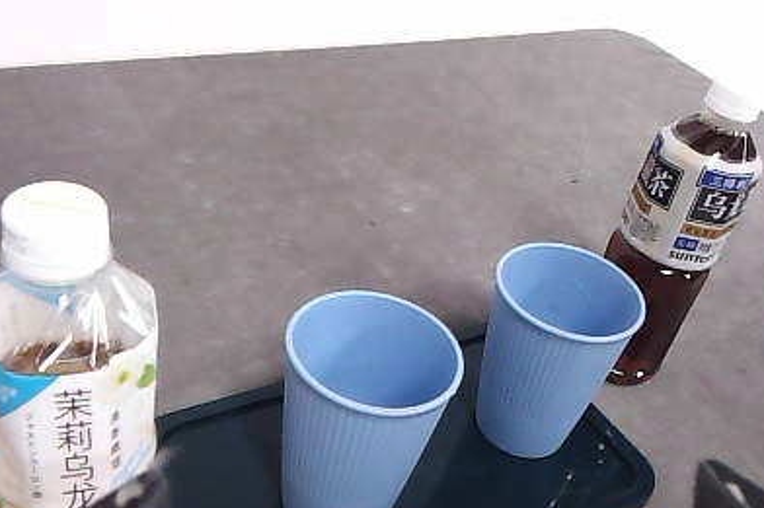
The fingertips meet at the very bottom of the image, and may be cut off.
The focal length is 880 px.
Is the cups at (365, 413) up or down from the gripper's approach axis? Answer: For pointing at the cups at (365, 413), the required vertical shift in the gripper's frame is down.
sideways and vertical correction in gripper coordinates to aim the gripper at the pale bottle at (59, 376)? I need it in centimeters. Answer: Shift 11.4 cm to the left and 5.0 cm down.
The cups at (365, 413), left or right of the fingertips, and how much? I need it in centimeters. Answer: Around 3.0 cm to the left.
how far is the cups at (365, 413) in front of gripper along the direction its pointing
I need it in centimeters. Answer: Still 22.4 cm.
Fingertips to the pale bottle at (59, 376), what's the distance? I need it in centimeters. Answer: 18.4 cm from the fingertips.
